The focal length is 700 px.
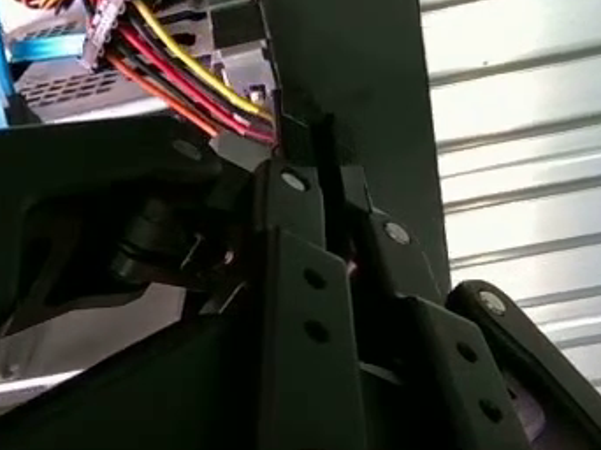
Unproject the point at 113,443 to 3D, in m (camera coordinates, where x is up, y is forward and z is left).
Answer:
(-0.021, 0.068, 0.018)

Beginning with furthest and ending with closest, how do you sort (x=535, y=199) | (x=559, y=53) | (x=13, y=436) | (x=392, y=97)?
1. (x=535, y=199)
2. (x=559, y=53)
3. (x=392, y=97)
4. (x=13, y=436)

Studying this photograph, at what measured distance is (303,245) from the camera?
0.334ft

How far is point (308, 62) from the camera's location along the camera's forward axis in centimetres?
16.7

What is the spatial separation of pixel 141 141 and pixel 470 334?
0.189ft

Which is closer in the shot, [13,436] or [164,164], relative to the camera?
[13,436]

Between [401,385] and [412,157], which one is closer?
[401,385]

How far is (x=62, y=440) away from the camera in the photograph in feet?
0.214

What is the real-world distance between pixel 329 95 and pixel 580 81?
0.789ft

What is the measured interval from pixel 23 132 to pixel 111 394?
0.042 m

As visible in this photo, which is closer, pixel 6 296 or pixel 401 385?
pixel 6 296

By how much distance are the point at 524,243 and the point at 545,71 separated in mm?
108

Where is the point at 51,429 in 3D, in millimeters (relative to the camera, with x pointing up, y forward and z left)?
(-20, 66, 24)

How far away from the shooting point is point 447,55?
35.2cm

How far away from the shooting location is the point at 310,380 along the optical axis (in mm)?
78

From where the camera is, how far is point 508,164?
391 millimetres

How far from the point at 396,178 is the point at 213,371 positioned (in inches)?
4.48

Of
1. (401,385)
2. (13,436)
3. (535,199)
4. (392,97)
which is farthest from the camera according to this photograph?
(535,199)

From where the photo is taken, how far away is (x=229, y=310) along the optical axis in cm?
9.5

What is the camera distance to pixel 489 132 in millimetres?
379

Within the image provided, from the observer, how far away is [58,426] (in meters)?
0.066

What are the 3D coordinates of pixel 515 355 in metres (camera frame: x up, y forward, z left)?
(-0.021, 0.114, -0.034)

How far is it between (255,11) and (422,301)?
0.090m
